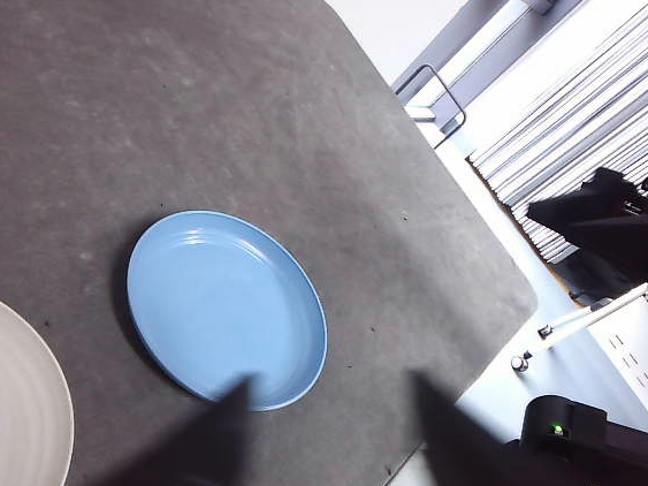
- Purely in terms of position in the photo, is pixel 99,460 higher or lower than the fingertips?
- lower
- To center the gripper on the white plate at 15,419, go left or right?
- left
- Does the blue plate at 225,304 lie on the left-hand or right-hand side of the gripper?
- left
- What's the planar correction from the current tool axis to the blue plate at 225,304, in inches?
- left: 4.0 inches and down: 5.4 inches
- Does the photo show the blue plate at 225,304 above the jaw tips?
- yes
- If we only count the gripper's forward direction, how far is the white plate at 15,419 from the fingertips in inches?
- 6.6 inches
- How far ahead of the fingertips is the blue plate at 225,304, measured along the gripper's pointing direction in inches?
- 13.1 inches
